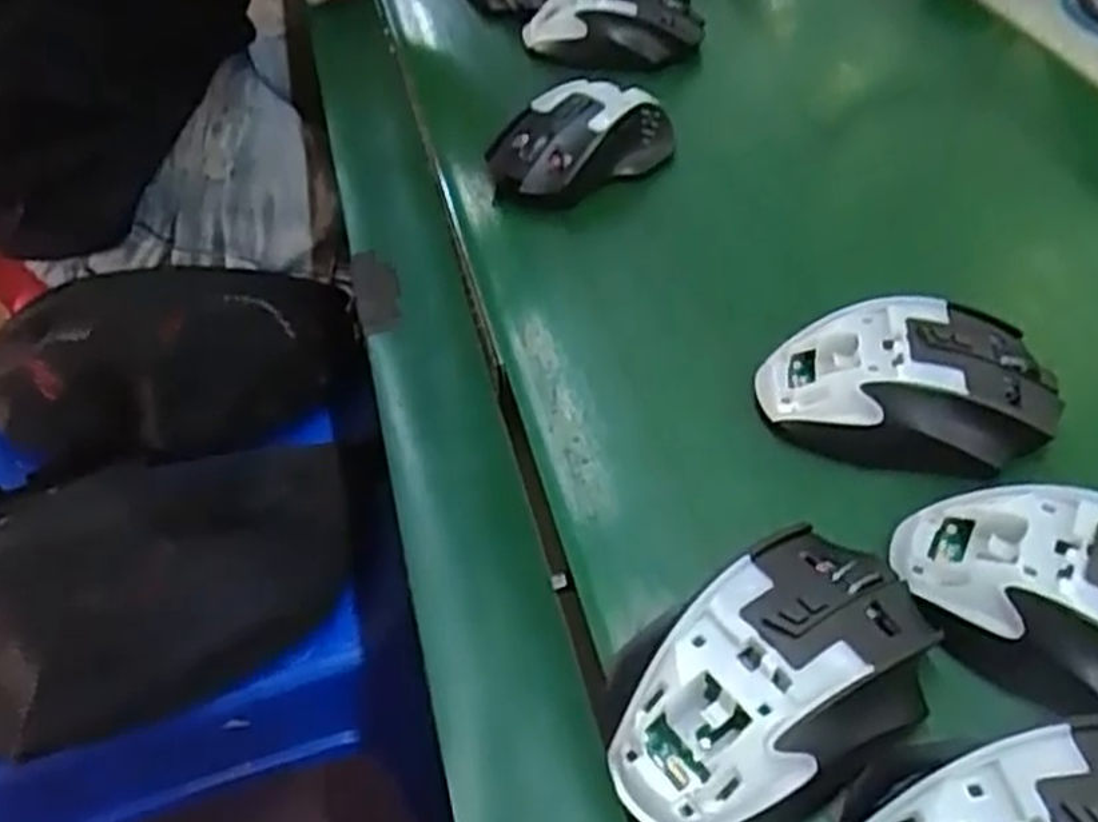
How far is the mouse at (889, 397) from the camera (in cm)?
39.2
